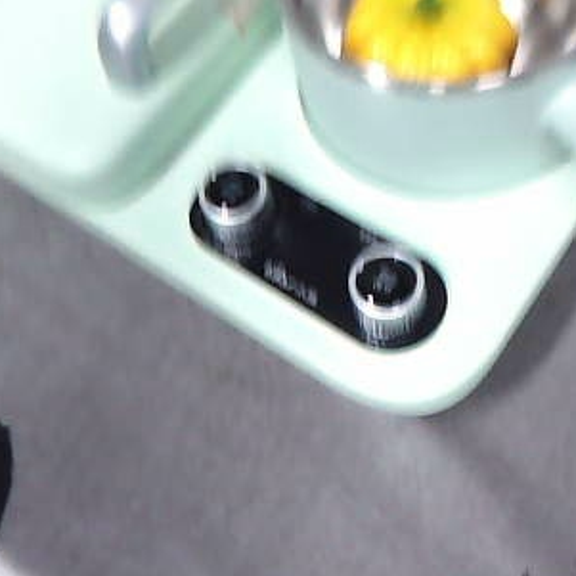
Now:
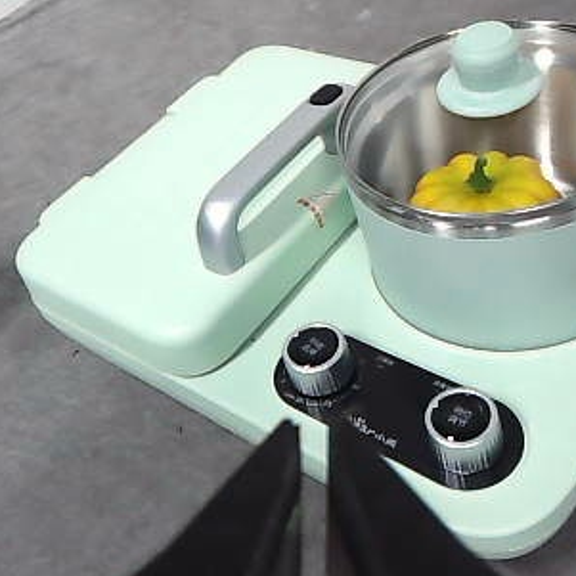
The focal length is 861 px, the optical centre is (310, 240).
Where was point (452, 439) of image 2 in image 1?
[374, 301]
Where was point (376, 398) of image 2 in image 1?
[298, 248]
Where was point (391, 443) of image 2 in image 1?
[311, 297]
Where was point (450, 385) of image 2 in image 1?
[376, 240]
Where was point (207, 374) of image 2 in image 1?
[115, 209]
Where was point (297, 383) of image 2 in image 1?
[215, 231]
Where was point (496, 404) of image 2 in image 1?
[423, 268]
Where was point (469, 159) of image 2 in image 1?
out of view
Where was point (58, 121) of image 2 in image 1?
out of view
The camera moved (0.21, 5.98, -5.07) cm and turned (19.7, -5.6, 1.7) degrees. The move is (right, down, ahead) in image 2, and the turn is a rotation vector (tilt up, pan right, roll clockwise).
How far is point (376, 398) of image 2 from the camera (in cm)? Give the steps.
Match in image 1: (298, 248)
Lens distortion: small
With the camera's turn undone = (298, 248) rotated by (-19.7, 5.6, -1.7) degrees = (390, 557)
Parallax in y = 557 - 398 = 159 px
Pixels from centre = 557 - 240 = 317 px
Depth = (focal length * move down - pixels from centre * move ahead) / parallax = (861 * 5.98 - 317 * (-5.07)) / 159 = (5148.78 - (-1607.19)) / 159 = 6755.97 / 159 = 42.5 cm
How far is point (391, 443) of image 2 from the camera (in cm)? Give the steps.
Match in image 1: (311, 297)
Lens distortion: small
With the camera's turn undone = (311, 297) rotated by (-19.7, 5.6, -1.7) degrees = (407, 614)
Parallax in y = 614 - 443 = 171 px
Pixels from centre = 614 - 240 = 374 px
Depth = (focal length * move down - pixels from centre * move ahead) / parallax = (861 * 5.98 - 374 * (-5.07)) / 171 = (5148.78 - (-1896.18)) / 171 = 7044.96 / 171 = 41.2 cm
